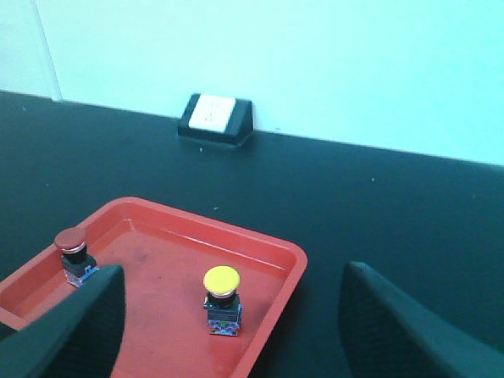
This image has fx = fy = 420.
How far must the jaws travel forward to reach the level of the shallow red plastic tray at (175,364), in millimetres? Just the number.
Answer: 250
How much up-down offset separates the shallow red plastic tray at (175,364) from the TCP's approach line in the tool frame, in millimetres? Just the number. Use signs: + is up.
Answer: -265
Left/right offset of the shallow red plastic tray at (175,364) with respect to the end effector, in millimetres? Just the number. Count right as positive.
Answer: -57
